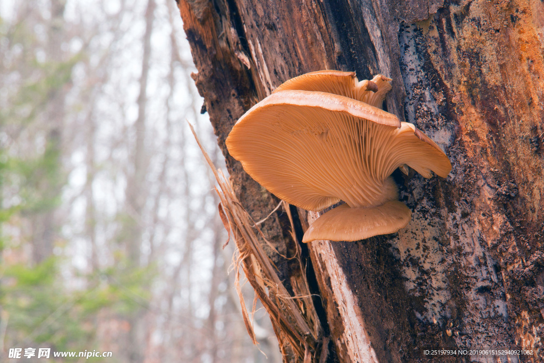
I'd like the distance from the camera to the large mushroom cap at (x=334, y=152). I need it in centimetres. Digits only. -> 18.5
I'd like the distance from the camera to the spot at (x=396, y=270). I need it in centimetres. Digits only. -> 20.0
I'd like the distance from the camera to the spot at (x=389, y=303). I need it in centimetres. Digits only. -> 20.2
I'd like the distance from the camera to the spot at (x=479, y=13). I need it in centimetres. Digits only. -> 18.4
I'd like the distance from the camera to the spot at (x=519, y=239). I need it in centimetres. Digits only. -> 17.4
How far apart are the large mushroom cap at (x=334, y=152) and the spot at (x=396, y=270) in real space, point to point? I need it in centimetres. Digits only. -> 6.9
